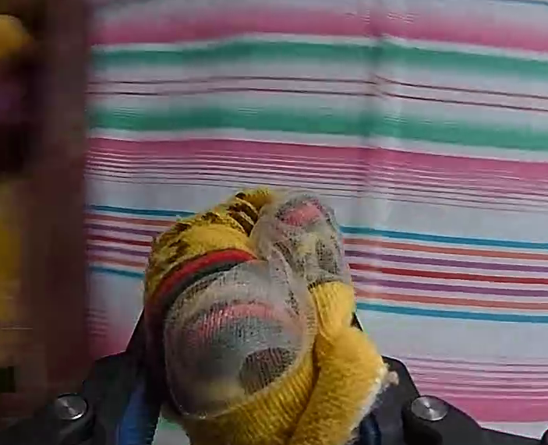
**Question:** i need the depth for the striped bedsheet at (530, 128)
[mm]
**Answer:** 206 mm

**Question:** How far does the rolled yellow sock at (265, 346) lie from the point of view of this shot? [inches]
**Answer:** 3.1 in

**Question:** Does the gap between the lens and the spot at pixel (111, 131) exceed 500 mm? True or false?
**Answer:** false

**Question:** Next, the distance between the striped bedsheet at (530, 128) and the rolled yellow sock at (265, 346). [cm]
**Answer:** 19.0 cm

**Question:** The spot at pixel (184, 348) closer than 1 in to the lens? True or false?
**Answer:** false

